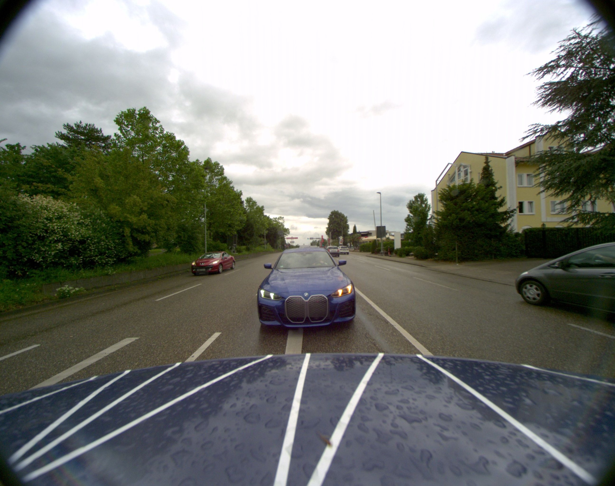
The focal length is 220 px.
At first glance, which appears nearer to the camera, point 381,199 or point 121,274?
point 121,274

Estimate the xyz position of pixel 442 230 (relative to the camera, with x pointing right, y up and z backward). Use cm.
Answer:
(1019, 112, -1650)

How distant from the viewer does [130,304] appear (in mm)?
7095

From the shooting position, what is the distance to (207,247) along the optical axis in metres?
21.6

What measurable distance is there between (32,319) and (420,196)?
49.6 m

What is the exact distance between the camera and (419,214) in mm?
42744

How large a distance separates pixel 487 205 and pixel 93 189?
914 inches

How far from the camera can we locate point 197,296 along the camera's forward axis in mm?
7694

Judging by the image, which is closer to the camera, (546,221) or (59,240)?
(59,240)

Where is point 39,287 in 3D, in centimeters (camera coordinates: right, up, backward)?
(-905, -141, -725)

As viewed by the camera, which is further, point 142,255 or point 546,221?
point 546,221

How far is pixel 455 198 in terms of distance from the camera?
15483 millimetres

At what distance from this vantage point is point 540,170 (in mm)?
9752

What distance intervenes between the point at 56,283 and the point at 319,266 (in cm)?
948

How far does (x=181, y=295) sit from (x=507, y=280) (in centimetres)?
1388

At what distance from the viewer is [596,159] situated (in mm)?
7069

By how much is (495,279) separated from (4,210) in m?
18.4

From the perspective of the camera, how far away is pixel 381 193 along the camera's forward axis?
30358 mm

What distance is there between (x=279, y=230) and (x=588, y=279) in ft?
224

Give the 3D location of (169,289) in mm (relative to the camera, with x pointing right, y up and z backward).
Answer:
(-6089, -1923, -9461)

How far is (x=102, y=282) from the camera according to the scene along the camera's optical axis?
9.20 meters

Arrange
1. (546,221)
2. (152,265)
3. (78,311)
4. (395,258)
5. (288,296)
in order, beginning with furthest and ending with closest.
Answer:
1. (546,221)
2. (395,258)
3. (152,265)
4. (78,311)
5. (288,296)

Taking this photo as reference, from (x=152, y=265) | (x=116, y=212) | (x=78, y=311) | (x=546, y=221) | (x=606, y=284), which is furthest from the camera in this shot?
(x=546, y=221)
